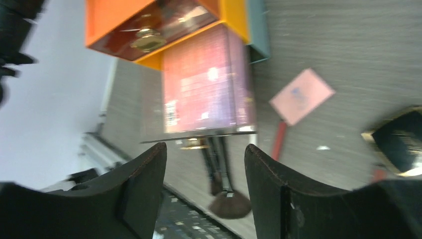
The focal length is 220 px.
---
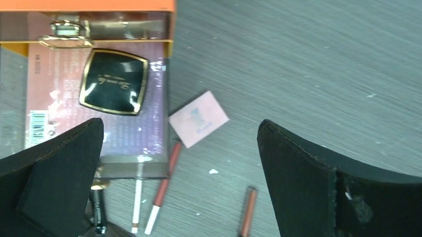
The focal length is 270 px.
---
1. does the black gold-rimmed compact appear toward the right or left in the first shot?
right
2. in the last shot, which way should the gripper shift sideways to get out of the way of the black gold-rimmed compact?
right
